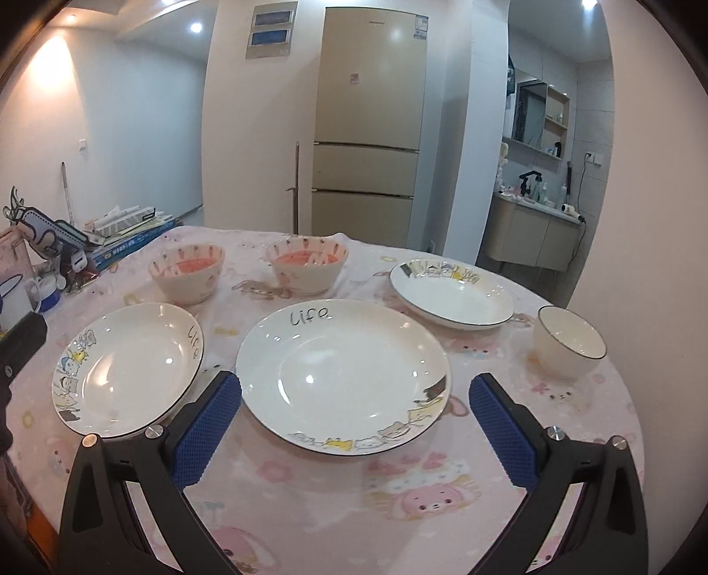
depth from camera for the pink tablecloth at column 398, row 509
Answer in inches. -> 5.9 inches.
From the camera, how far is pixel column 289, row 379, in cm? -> 24.9 centimeters.
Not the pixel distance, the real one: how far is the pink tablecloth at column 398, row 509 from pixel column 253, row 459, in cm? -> 11.8 centimeters.
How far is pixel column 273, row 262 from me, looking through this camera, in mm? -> 357 millimeters.
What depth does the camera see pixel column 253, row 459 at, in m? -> 0.175 meters.
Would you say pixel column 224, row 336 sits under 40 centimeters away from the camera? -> Yes.
